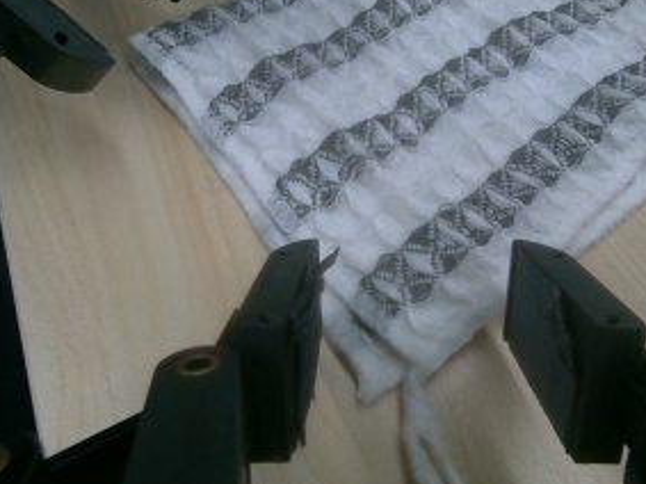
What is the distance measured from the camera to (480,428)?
104 millimetres

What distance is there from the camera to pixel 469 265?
0.12 m

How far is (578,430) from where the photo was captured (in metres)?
0.07

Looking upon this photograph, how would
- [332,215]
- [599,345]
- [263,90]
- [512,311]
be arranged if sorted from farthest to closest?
[263,90], [332,215], [512,311], [599,345]

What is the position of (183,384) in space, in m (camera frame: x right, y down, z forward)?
(-0.017, 0.018, 0.063)

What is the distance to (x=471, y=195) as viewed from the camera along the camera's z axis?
0.436 ft

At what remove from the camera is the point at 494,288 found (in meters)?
0.12

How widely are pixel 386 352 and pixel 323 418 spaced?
0.067 feet

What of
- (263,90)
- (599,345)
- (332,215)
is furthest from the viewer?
(263,90)

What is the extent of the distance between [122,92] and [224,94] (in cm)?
3.2

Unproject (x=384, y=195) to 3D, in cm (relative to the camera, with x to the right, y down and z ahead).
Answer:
(1.7, -1.3, 13.5)

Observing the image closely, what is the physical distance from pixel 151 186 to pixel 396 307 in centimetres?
7.5

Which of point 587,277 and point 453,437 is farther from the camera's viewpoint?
point 453,437

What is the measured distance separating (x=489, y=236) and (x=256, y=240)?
0.199ft

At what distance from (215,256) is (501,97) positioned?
9.7 cm

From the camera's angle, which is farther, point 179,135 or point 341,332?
point 179,135

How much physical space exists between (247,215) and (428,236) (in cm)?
4.8

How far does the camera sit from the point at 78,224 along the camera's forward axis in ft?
0.45

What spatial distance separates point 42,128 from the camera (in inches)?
6.06

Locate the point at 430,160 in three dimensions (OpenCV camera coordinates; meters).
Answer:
(0.031, -0.023, 0.139)

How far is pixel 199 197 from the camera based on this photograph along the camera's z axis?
13.9 centimetres

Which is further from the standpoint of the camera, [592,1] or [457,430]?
[592,1]

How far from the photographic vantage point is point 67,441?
110 millimetres
